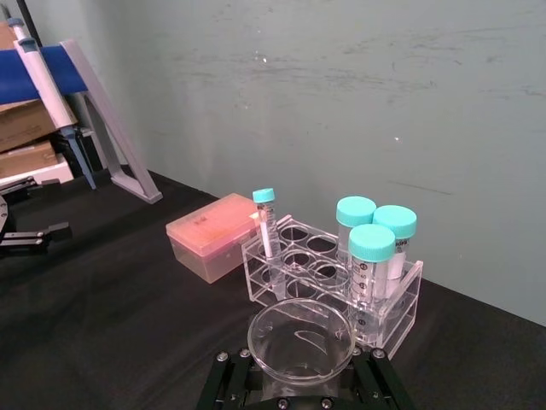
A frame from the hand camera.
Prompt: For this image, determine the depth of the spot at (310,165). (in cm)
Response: 79.6

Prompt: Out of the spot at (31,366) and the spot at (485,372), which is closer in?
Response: spot at (485,372)

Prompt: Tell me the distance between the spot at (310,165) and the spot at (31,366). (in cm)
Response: 62.4

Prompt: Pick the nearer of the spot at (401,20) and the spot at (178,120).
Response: spot at (401,20)

